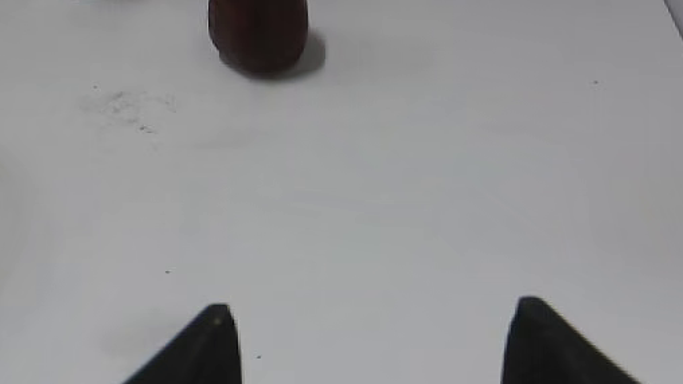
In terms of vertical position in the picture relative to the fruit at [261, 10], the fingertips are further down.
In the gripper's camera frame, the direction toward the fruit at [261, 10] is up.
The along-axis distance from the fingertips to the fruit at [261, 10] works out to 38 cm.
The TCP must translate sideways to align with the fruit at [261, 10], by 7 cm left.
